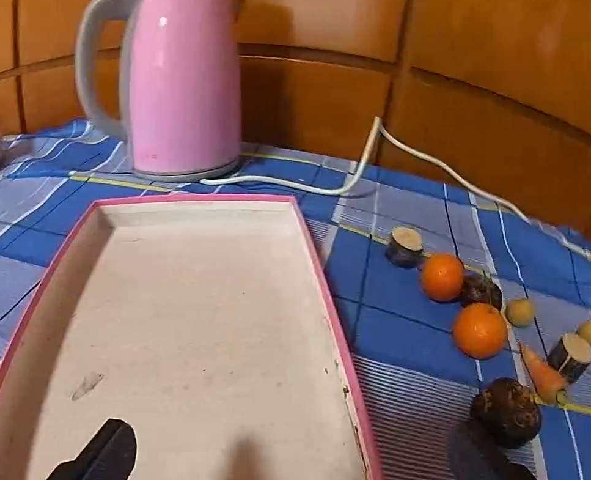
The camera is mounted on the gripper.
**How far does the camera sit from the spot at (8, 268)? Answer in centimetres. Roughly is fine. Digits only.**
25

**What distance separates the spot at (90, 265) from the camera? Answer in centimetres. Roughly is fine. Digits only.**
26

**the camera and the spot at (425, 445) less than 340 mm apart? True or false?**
true

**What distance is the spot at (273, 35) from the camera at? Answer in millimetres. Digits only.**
501

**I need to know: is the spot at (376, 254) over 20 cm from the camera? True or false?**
true

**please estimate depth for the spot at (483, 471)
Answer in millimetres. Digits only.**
72

